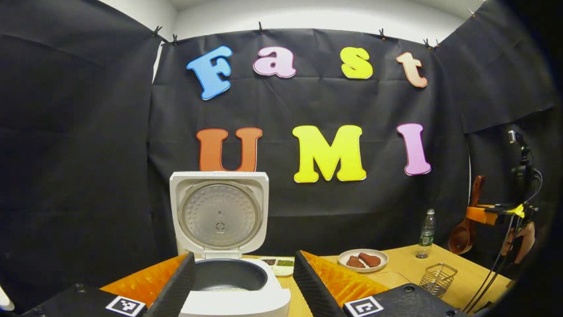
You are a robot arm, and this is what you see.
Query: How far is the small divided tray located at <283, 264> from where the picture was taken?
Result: 69.8 centimeters
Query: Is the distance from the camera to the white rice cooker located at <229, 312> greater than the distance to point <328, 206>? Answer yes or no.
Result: No
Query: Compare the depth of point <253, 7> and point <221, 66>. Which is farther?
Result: Point <253, 7>
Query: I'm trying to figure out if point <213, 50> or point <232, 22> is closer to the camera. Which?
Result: Point <213, 50>
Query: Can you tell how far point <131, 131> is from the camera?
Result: 79.5 centimeters
